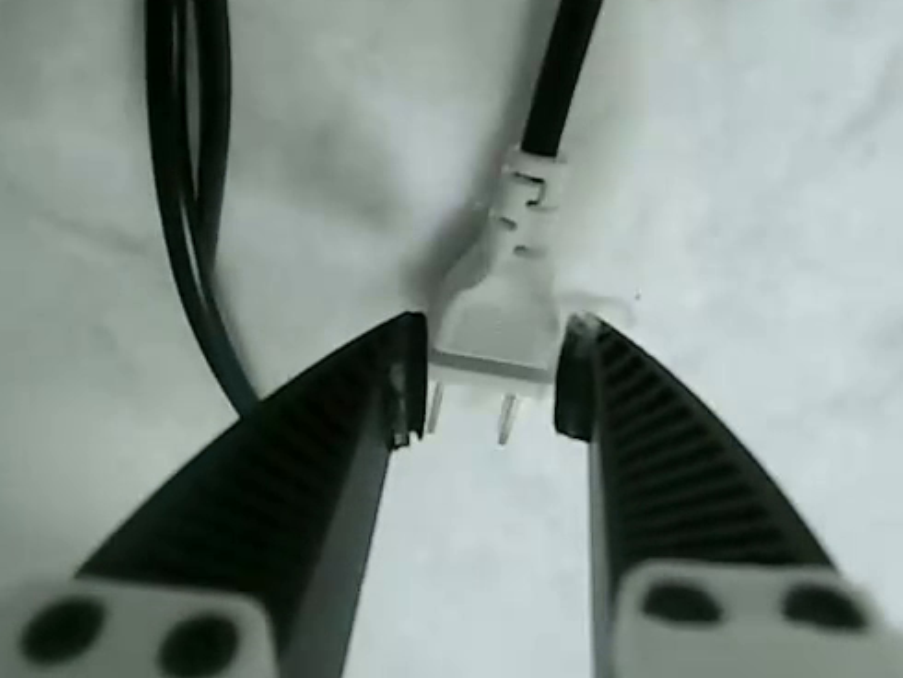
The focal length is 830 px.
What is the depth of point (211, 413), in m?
0.157
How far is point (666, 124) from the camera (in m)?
0.122
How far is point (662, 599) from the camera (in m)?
0.075
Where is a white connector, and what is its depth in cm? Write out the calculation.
Position in the image: (498, 325)
Endpoints: (439, 295), (554, 297)
Size in the image = √((554 − 439)² + (297 − 295)²) = 115 px
True size ≈ 1.8 cm
Depth = focal length × true size ÷ size in the image = 830 × 1.8 ÷ 115 = 13.0 cm
